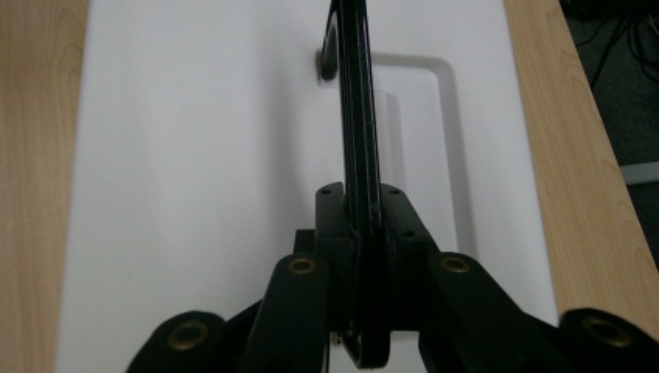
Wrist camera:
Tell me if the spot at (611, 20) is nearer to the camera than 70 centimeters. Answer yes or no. No
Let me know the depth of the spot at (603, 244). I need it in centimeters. 32 centimeters
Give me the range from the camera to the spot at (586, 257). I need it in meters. 0.31 meters
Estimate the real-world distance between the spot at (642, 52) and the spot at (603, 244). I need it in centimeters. 149 centimeters
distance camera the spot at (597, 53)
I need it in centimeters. 126 centimeters
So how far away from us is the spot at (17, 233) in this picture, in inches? 9 inches
